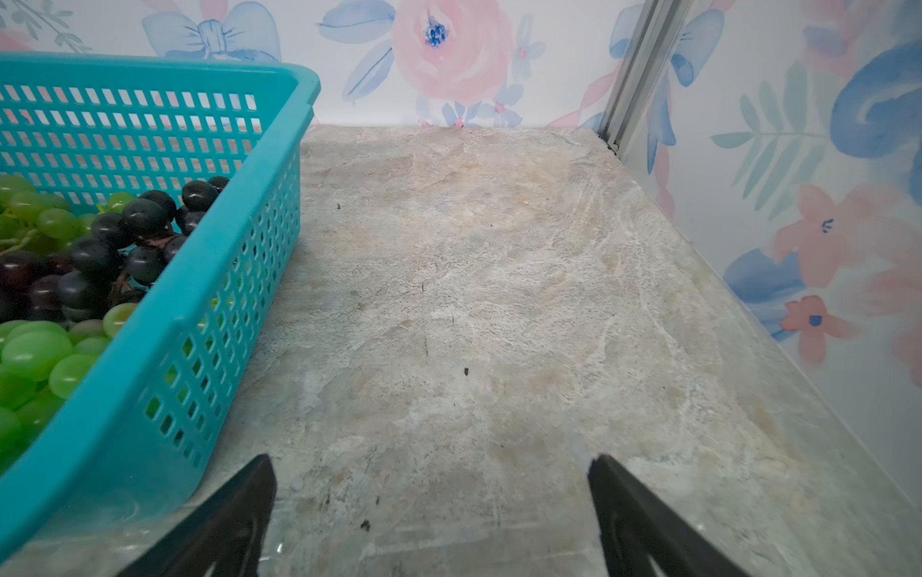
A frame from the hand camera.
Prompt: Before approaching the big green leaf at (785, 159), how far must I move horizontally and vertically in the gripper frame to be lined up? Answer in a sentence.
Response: Move 0.267 m right and 0.059 m up.

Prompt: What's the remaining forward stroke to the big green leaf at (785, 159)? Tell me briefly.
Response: 0.210 m in the pointing direction.

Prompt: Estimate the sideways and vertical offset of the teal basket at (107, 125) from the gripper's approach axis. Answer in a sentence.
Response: Move 0.250 m left and 0.082 m up.

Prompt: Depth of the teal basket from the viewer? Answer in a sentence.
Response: Its depth is about 0.236 m.

